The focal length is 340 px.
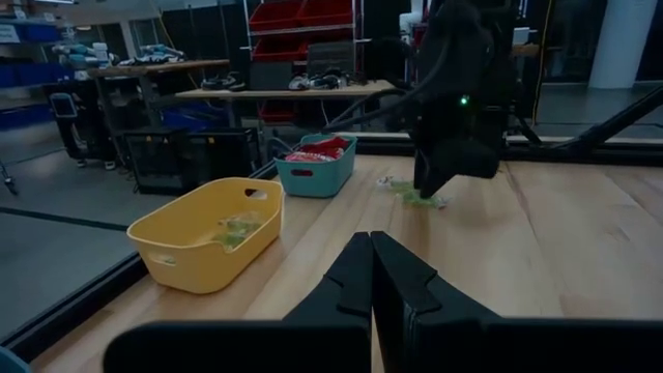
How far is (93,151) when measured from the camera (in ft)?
11.456

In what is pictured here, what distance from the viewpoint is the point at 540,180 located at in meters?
0.511

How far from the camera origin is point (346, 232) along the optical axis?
40.2 centimetres

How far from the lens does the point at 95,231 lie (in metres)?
2.199

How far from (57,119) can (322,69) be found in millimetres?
2798

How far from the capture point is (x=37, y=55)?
13.242 feet

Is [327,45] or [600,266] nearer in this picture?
[600,266]

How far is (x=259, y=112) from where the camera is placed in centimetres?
351.1

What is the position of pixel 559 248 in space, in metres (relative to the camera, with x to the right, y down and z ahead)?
(0.235, 0.061, 0.345)

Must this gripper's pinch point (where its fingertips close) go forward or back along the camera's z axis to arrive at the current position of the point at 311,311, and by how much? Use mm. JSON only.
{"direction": "back", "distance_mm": 50}

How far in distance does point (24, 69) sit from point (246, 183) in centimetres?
519.6

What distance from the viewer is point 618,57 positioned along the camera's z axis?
4.400 metres

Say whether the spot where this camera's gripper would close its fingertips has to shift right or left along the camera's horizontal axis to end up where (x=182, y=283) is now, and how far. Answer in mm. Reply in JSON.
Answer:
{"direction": "left", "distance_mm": 147}

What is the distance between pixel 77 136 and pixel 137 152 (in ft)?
4.628

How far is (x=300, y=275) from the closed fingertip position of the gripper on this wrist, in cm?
23.3

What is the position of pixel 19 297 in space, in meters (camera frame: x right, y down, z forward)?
(-1.527, 0.526, 1.613)

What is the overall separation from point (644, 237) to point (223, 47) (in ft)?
13.978

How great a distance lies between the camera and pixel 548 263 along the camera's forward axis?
12.71 inches

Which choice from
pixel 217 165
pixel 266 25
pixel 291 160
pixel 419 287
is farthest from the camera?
pixel 266 25

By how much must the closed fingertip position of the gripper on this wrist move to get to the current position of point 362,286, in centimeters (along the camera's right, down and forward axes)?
(-0.4, 0.1, -4.0)

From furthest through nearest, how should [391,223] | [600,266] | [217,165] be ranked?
[217,165] > [391,223] > [600,266]

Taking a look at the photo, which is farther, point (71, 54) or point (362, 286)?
point (71, 54)

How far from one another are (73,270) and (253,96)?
1.542 metres

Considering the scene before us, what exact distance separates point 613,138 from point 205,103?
10.624 ft

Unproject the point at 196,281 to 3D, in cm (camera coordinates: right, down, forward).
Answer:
(-12.2, 8.2, 29.8)

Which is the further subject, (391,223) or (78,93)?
(78,93)

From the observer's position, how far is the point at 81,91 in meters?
3.254
